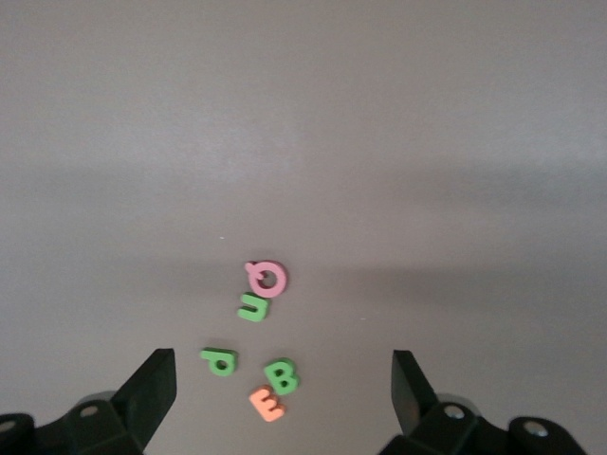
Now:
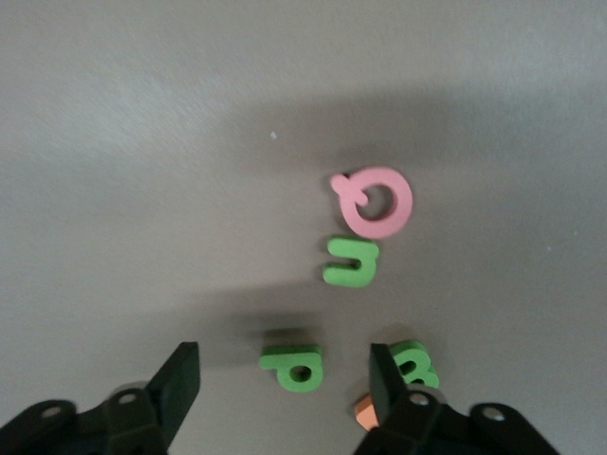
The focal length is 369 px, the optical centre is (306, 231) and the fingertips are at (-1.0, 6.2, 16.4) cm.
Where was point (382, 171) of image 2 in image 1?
[271, 264]
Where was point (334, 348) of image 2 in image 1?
[241, 353]
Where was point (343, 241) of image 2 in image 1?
[249, 296]
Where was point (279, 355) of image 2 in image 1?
[211, 352]
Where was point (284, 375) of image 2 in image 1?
[213, 364]
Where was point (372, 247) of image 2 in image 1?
[263, 302]
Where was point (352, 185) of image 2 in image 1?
[255, 269]
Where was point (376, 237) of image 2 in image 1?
[265, 297]
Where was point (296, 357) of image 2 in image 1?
[220, 355]
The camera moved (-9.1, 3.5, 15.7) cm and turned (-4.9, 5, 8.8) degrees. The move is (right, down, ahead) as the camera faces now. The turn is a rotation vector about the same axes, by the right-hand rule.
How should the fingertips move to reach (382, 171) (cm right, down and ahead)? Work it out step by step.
Match in image 1: (271, 264)
Lens distortion: small
Corrected for the turn = (271, 264) rotated by (4.9, -5, -8.8) degrees = (242, 240)
Disparity in x = 242 - 382 = -140 px
Pixels from centre = 242 - 306 = -64 px
Depth = (focal length * move right - pixels from centre * move ahead) / disparity = (369 * (-9.1) - (-64) * 15.7) / (-140) = (-3357.9 - (-1004.8)) / (-140) = -2353.1 / (-140) = 16.8 cm
Right of the camera = (x - centre x) * depth / focal length = (382 - 306) * 16.8 / 369 = 3.5 cm
Down from the camera = (y - centre y) * depth / focal length = (171 - 231) * 16.8 / 369 = -2.7 cm
From the fingertips = (right, down, depth) - fingertips = (3.5, -2.7, 16.8) - (-1.0, 6.2, 16.4) = (4.5, -8.9, 0.4) cm
Between the fingers? no
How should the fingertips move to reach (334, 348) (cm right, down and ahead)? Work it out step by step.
Match in image 1: (241, 353)
Lens distortion: small
Corrected for the turn = (241, 353) rotated by (4.9, -5, -8.8) degrees = (226, 332)
Disparity in x = 226 - 334 = -108 px
Pixels from centre = 226 - 306 = -80 px
Depth = (focal length * move right - pixels from centre * move ahead) / disparity = (369 * (-9.1) - (-80) * 15.7) / (-108) = (-3357.9 - (-1256)) / (-108) = -2101.9 / (-108) = 19.5 cm
Right of the camera = (x - centre x) * depth / focal length = (334 - 306) * 19.5 / 369 = 1.5 cm
Down from the camera = (y - centre y) * depth / focal length = (348 - 231) * 19.5 / 369 = 6.2 cm
From the fingertips = (right, down, depth) - fingertips = (1.5, 6.2, 19.5) - (-1.0, 6.2, 16.4) = (2.5, 0.0, 3.1) cm
Between the fingers? no
